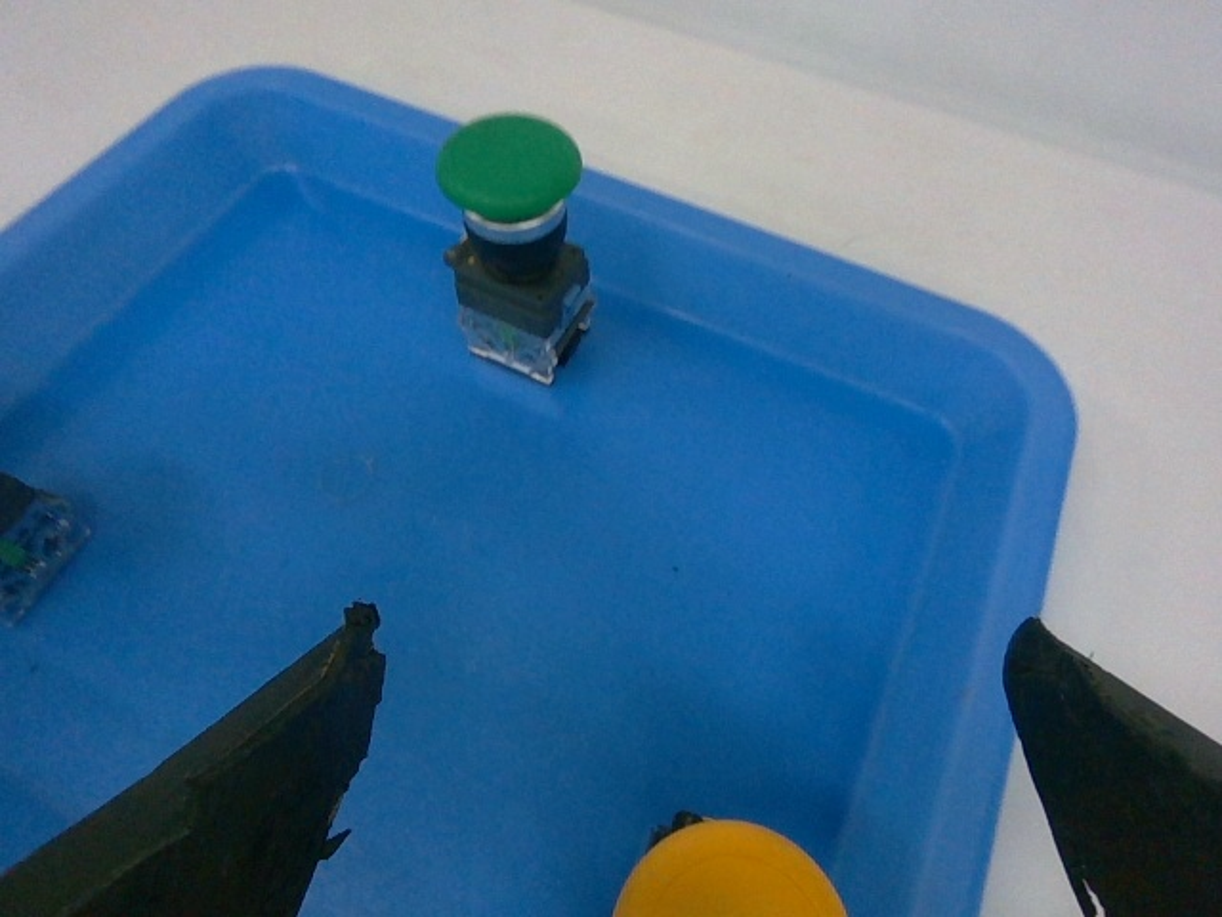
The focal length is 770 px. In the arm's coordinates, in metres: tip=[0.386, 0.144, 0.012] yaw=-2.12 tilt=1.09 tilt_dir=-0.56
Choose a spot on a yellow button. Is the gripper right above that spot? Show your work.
Yellow button: pixel (730, 870)
Going straight down, the gripper lands at: (651, 798)
Error right in the picture ≈ 0.008 m
Error up in the picture ≈ -0.023 m
Picture right, in the arm's axes = (cos(yaw), sin(yaw)) = (cos(-2.12), sin(-2.12)) = (-0.522, -0.853)
Picture up, in the arm's axes = (-sin(yaw), cos(yaw)) = (0.853, -0.522)
Move = error right × picture right + error up × picture up = 0.008 × (-0.522, -0.853) + (-0.023) × (0.853, -0.522) = (-0.024, 0.005) m
Goal = tip + move = (0.386, 0.144) + (-0.024, 0.005) = (0.362, 0.149) m
Length of the move = √((-0.024)² + 0.005²) = 0.025 m
Lined up (within 0.02 m)? 0.025 ≥ 0.02, so no
